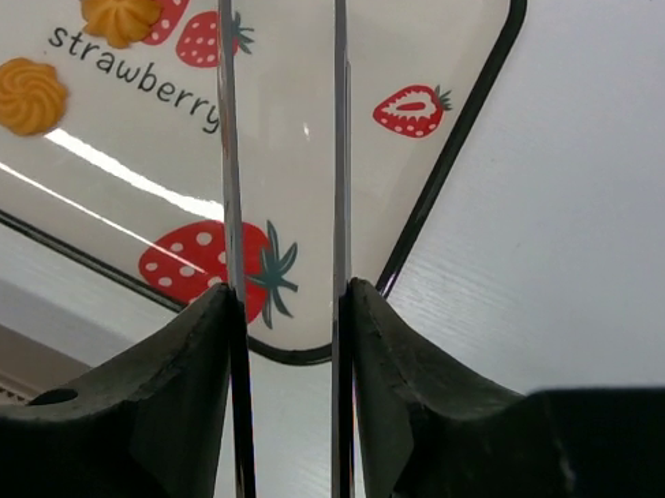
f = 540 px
<question>Let me know the depth of pixel (204, 329).</question>
<answer>10.6 cm</answer>
<question>What's the range from the camera to pixel (17, 40)?</question>
<answer>28.6 cm</answer>
<question>Depth reading at pixel (590, 370)?</question>
<answer>31.5 cm</answer>
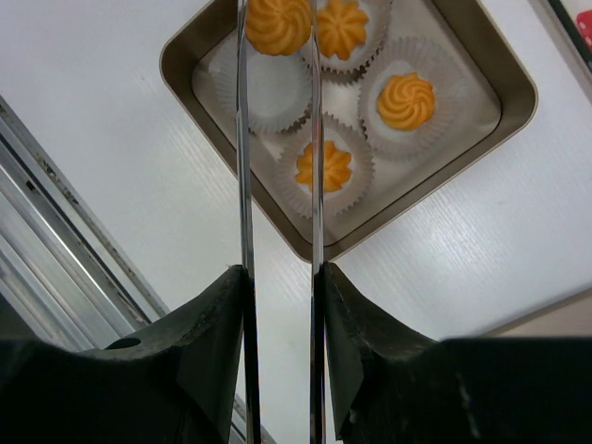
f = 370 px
<question>Let me know the depth of pixel (377, 43).</question>
<answer>27.0 cm</answer>
<question>What's the range from the camera to pixel (183, 286)?</question>
<answer>33.7 cm</answer>
<question>Depth reading at pixel (116, 302)?</question>
<answer>35.1 cm</answer>
